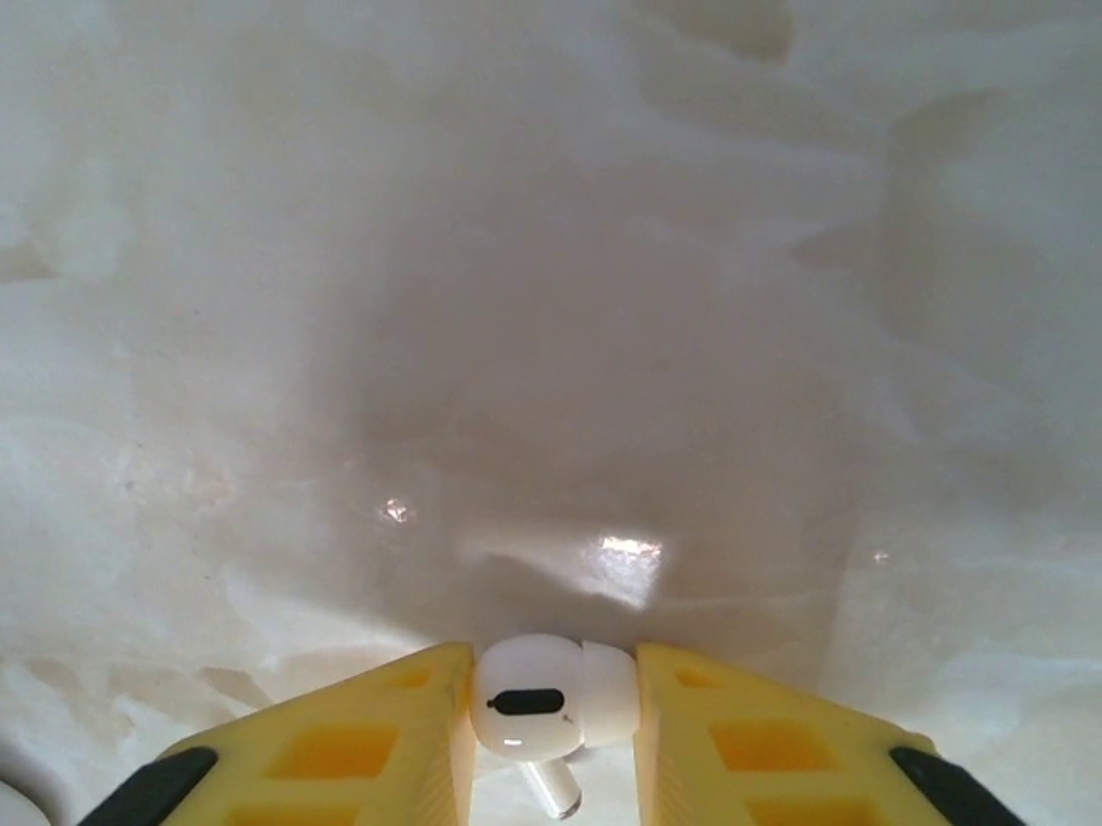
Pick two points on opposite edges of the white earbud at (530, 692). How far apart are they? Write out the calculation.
Actual span ≈ 1.9 cm
Opposite edges: (483, 657), (602, 745)
Apparent span = sqrt((602 - 483)^2 + (745 - 657)^2) = 148 px
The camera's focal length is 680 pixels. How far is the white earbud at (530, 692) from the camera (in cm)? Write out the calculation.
Distance = focal length * actual span / apparent span = 680 * 1.9 / 148 = 8.7 cm
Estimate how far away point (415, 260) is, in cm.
7.3
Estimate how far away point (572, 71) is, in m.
0.063
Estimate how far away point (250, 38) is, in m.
0.066
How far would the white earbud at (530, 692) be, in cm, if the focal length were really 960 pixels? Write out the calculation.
Distance = focal length * actual span / apparent span = 960 * 1.9 / 148 = 12.3 cm
